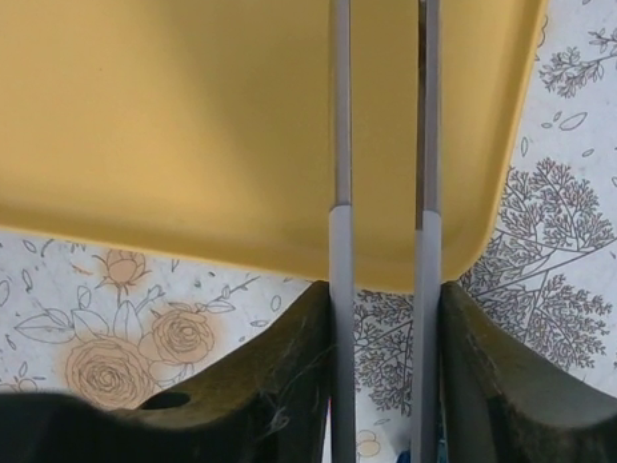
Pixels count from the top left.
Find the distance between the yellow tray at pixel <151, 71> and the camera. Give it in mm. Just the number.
223

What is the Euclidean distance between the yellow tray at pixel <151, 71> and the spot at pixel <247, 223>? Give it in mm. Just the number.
67

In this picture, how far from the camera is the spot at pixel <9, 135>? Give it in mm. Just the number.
237

